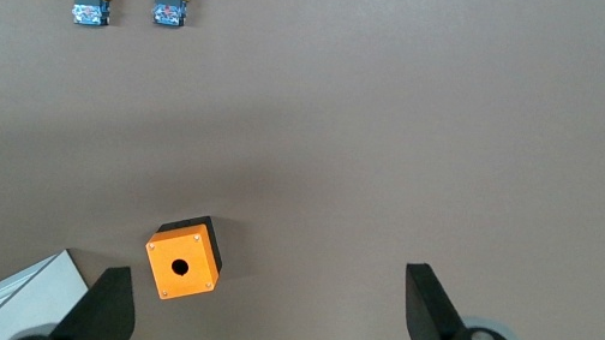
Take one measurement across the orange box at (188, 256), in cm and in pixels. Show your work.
Real size ≈ 8.7 cm
Opposite edges: (151, 266), (218, 250)
Size in the image = sqrt((218 - 151)^2 + (266 - 250)^2) = 69 px
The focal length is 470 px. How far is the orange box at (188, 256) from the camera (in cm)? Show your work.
Depth = focal length * real size / size in the image = 470 * 8.7 / 69 = 59.3 cm
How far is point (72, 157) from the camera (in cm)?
63.2
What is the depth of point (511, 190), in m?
0.630
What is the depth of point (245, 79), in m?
0.616
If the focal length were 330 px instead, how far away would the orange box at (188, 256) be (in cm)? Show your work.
Depth = focal length * real size / size in the image = 330 * 8.7 / 69 = 41.6 cm
